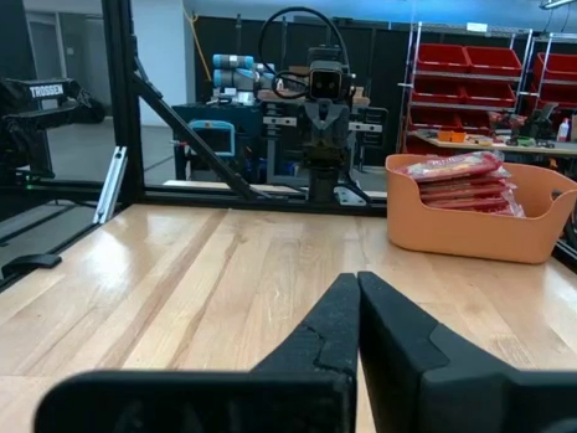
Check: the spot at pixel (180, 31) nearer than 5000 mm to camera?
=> Yep.
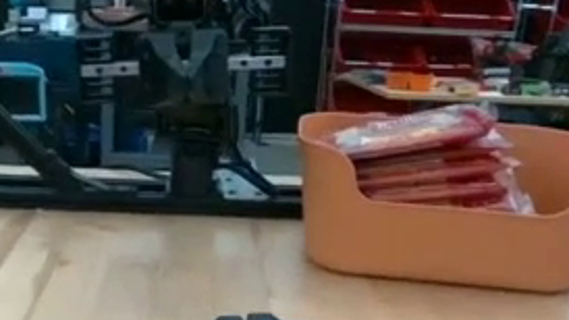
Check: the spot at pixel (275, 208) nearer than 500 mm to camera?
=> Nope.
